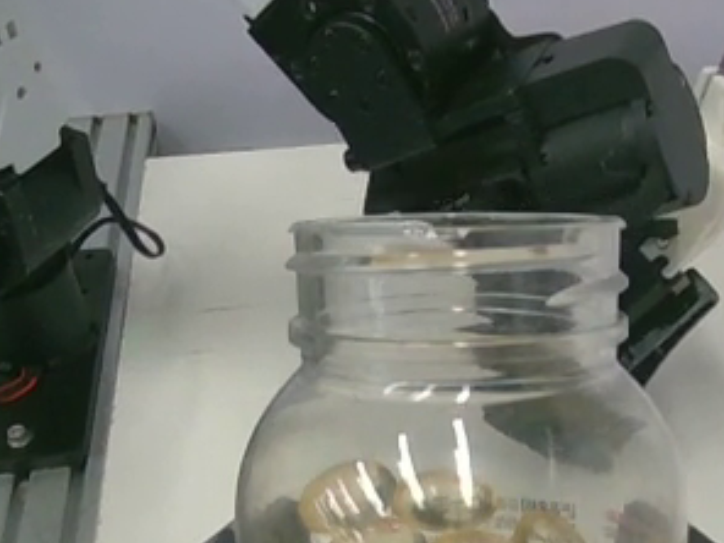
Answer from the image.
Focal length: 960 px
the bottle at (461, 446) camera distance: 0.086 metres.
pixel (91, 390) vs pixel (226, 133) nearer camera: Pixel (91, 390).
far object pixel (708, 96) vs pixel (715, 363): Pixel (715, 363).
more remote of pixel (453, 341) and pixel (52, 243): Pixel (52, 243).
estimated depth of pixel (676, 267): 0.426 metres.
